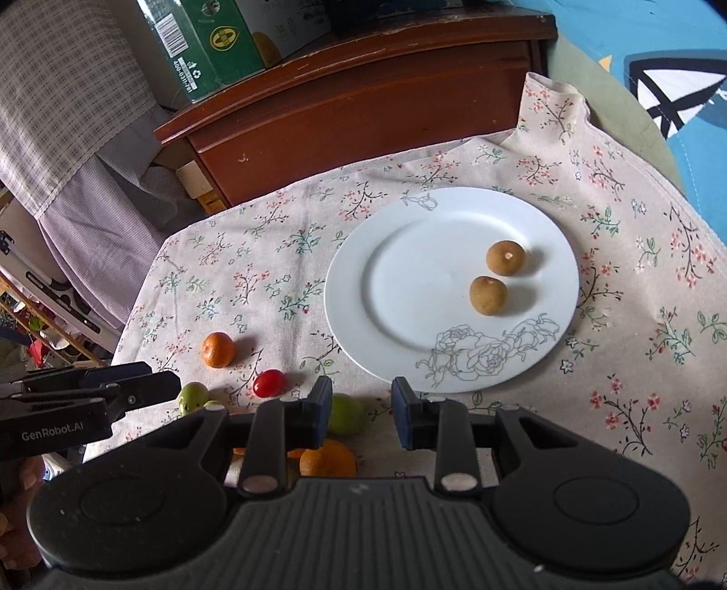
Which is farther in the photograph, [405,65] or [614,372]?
[405,65]

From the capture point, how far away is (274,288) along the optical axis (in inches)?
12.88

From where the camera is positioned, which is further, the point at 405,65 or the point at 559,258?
the point at 405,65

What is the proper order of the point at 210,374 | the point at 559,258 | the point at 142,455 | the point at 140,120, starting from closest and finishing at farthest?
the point at 142,455 → the point at 559,258 → the point at 210,374 → the point at 140,120

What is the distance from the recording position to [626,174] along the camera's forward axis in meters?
0.186

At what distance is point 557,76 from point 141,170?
673mm

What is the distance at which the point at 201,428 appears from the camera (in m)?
0.075

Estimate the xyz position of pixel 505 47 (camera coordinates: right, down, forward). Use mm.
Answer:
(158, -278, 260)

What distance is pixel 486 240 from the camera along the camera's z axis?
275 mm

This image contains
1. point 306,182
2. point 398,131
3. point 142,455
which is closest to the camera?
point 142,455

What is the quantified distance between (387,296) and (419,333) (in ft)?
0.151

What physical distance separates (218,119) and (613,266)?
1.476 ft

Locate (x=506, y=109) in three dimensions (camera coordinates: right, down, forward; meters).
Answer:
(0.175, -0.232, 0.323)

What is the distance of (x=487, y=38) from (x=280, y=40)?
0.238 metres

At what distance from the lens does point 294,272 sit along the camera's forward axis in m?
0.331

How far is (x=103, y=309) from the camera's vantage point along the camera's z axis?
67.3 cm

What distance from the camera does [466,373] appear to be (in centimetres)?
20.7

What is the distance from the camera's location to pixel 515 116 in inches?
12.97

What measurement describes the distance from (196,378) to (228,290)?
0.107m

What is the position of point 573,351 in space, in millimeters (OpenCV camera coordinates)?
(144, 31, 192)

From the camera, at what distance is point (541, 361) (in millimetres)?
199

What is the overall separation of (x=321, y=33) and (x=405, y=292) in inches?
18.53

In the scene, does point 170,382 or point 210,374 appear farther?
point 210,374
